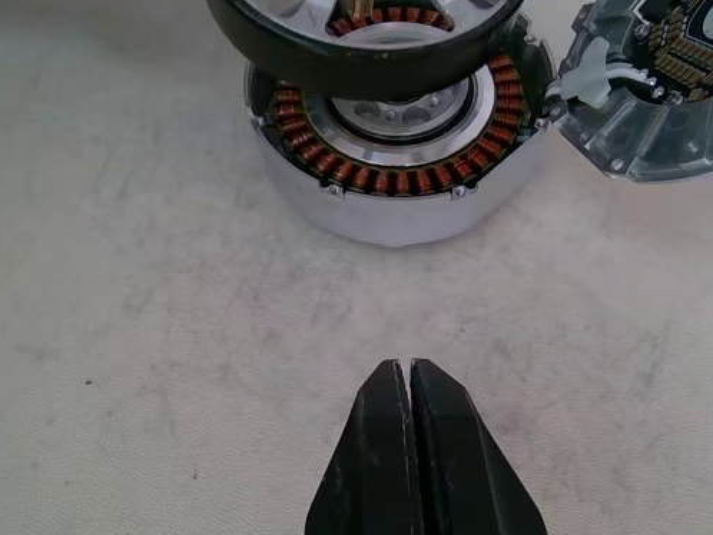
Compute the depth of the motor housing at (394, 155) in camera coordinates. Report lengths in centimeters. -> 16.0 cm
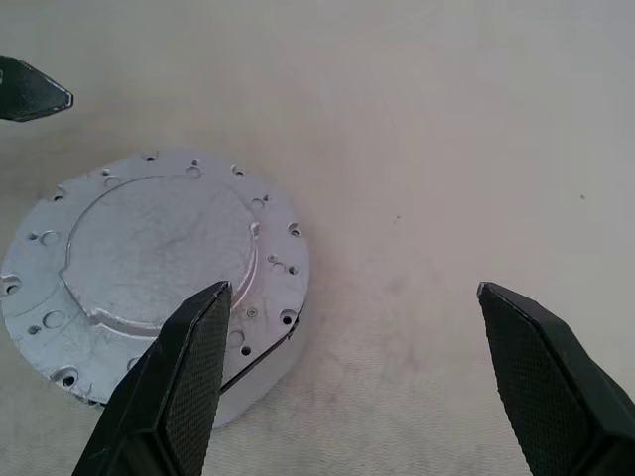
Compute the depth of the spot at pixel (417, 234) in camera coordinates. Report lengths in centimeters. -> 19.4 cm
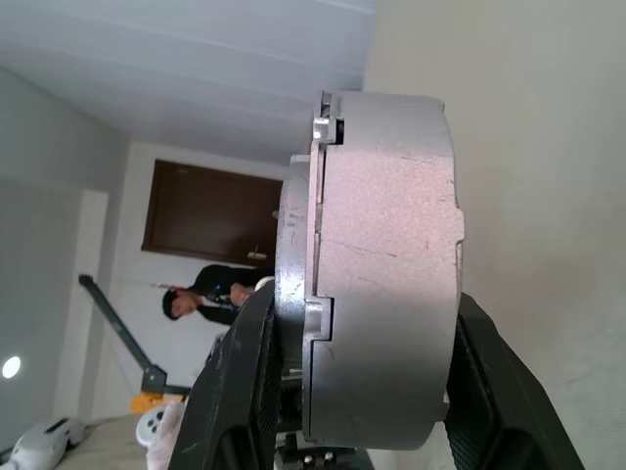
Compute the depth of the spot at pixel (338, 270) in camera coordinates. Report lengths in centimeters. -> 6.9 cm
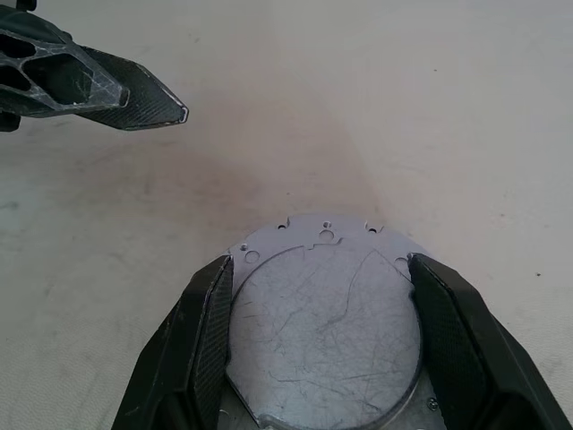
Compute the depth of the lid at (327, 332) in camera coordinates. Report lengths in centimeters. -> 9.0 cm
